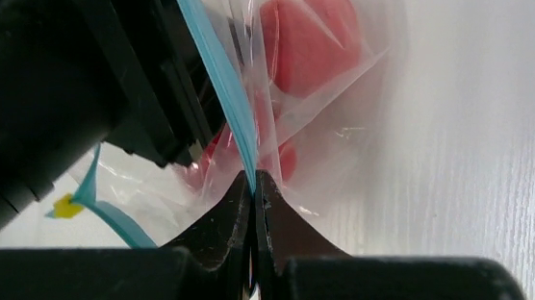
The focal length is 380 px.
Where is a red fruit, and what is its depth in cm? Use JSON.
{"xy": [309, 22], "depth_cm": 25.5}
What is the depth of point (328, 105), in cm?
25.8
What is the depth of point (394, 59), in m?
0.244
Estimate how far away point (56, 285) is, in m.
0.032
